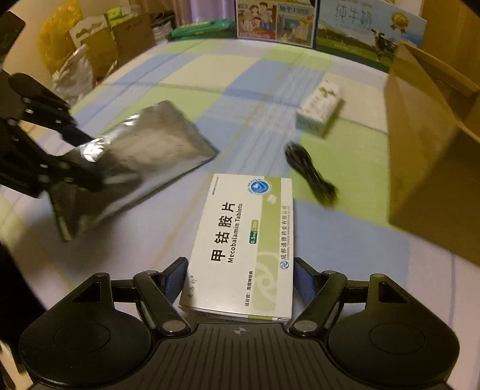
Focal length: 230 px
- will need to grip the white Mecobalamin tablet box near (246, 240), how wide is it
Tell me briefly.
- Probably around 6.0 centimeters.
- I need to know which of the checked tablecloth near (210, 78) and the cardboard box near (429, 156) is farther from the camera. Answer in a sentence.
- It's the checked tablecloth.
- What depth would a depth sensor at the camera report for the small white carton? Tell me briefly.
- Approximately 26.5 centimeters.
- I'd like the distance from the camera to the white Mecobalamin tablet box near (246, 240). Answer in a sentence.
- It's roughly 13.5 centimeters from the lens.
